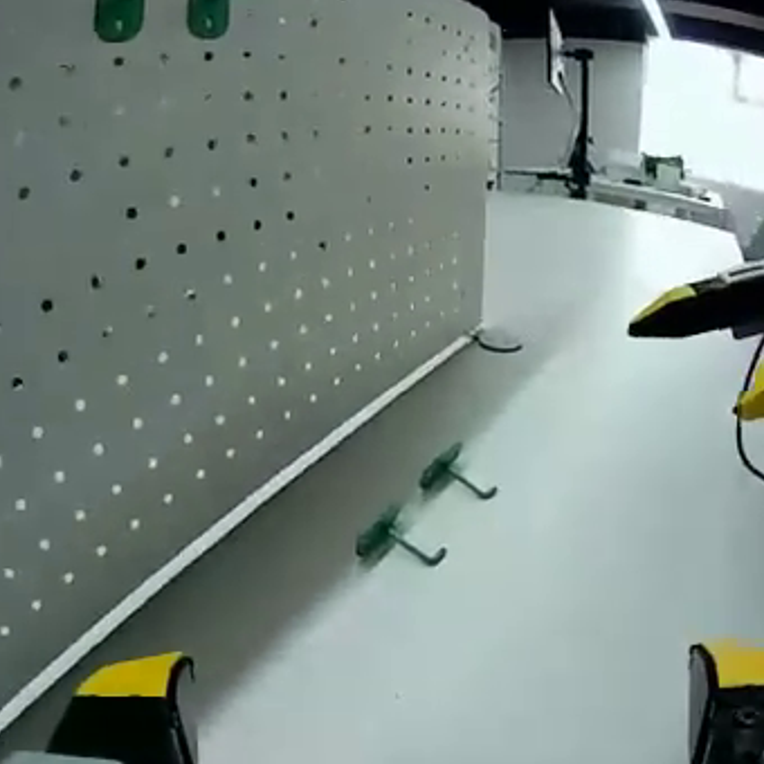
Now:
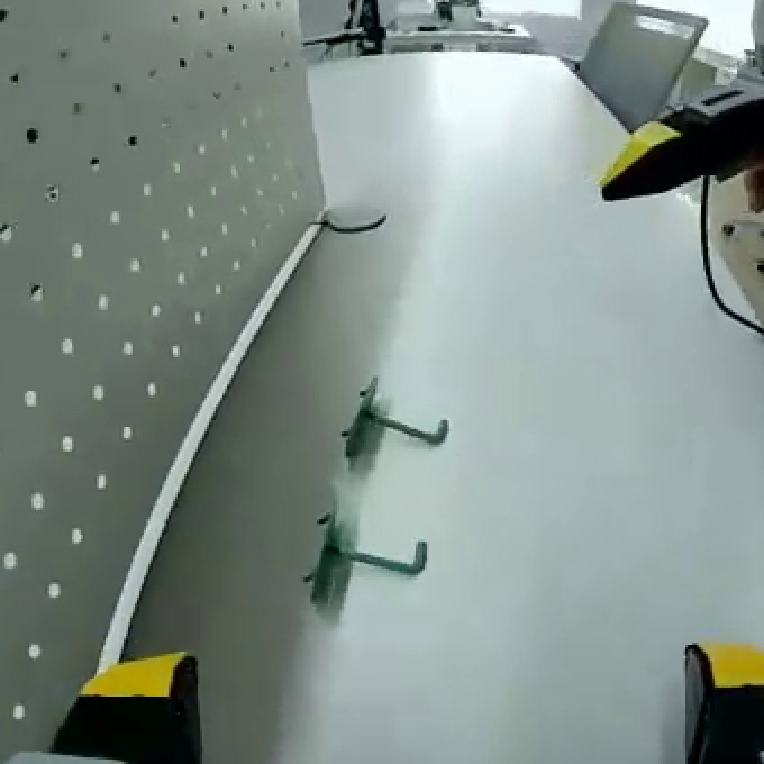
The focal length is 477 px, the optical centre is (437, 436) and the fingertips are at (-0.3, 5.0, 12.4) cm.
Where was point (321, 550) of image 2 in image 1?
[378, 524]
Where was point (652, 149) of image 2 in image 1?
[671, 303]
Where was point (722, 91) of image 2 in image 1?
[751, 265]
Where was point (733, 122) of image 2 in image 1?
[746, 289]
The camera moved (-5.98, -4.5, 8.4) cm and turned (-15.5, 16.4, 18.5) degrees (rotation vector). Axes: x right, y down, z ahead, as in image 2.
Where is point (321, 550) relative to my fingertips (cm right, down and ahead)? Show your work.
Match in image 1: (378, 524)
Lens distortion: small
Without the rotation = (378, 524) rotated by (15.5, -16.4, -18.5) degrees = (247, 435)
Parallax in y = 435 - 550 = -115 px
Pixels from centre = 435 - 436 = -1 px
Depth = (focal length * move down - pixels from centre * move ahead) / parallax = (477 * (-4.5) - (-1) * 8.4) / (-115) = (-2146.5 - (-8.4)) / (-115) = -2138.1 / (-115) = 18.6 cm
Right of the camera ≈ -4.7 cm
Down from the camera ≈ 4.6 cm
Offset = (right, down, depth) - fingertips = (-4.7, 4.6, 18.6) - (-0.3, 5.0, 12.4) = (-4.4, -0.4, 6.2) cm
Would the fingertips close on that exact spot? no
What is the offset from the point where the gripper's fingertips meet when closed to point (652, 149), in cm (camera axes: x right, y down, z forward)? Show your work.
Match in image 1: (671, 303)
Lens distortion: too large to triangulate
Estimated depth ≈ 15.7 cm
Right of the camera ≈ 9.0 cm
Down from the camera ≈ -12.0 cm
Offset = (right, down, depth) - fingertips = (9.0, -12.0, 15.7) - (-0.3, 5.0, 12.4) = (9.3, -17.0, 3.3) cm
Would the fingertips close on that exact spot? no
